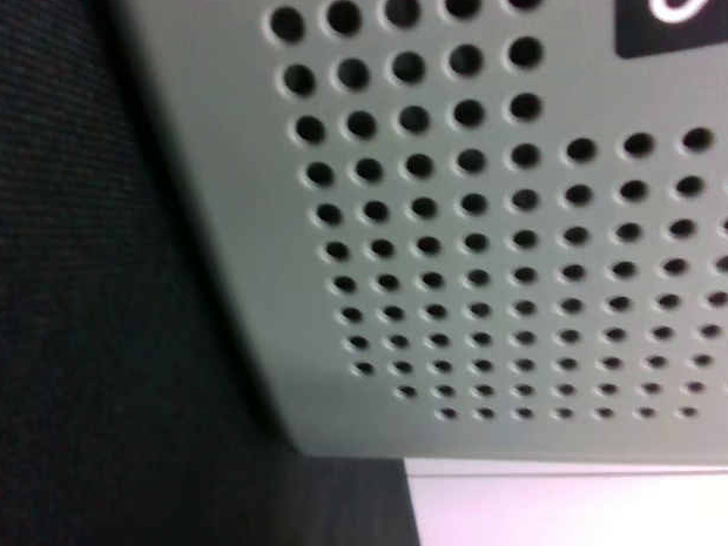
For my depth test, please say which of the box wall at (490, 261) and the spot at (375, 94) is the farther object. Answer in a sentence.
The box wall at (490, 261) is the more distant one.

What is the distance between the camera and the spot at (217, 126)? No need to be exact. Tell me briefly.
Estimated at 14cm.

Compute the norm of the vector from the spot at (604, 148) to the box wall at (490, 261). No need to be exact. Answer in a sentence.
My estimate is 3cm.

Is the spot at (533, 230) or the spot at (20, 204) the nearer one? Answer in a sentence.
That would be the spot at (20, 204).

